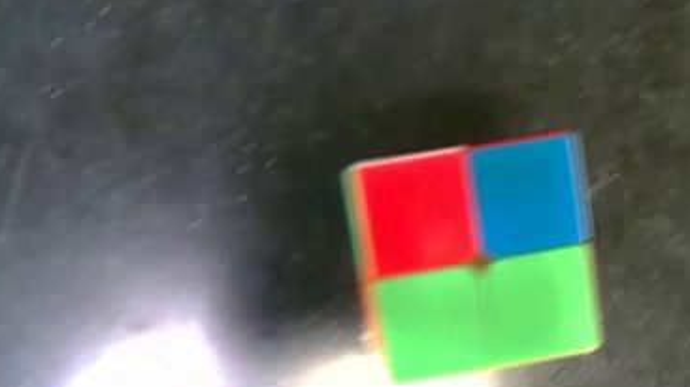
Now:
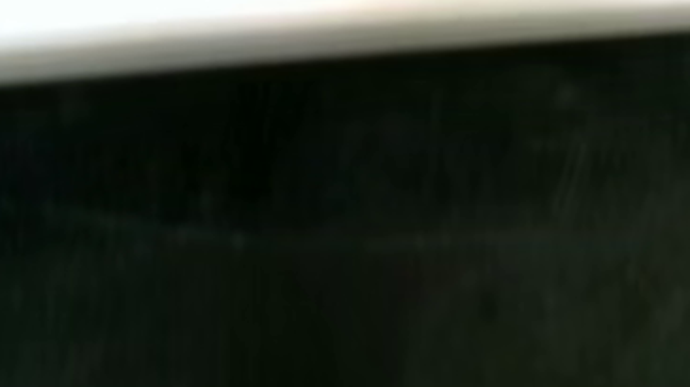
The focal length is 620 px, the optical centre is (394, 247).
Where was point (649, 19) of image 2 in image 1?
out of view
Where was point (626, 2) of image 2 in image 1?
out of view
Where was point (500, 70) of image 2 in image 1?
out of view
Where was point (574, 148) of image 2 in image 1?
out of view
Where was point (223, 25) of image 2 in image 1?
out of view
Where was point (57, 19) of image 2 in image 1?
out of view
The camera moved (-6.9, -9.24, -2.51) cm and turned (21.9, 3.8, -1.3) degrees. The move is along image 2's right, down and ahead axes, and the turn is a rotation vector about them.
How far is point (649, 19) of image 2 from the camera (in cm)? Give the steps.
In image 1: out of view, so can't triangulate
Depth ≈ 18.1 cm
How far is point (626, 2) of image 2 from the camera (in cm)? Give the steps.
In image 1: out of view, so can't triangulate
Depth ≈ 17.6 cm
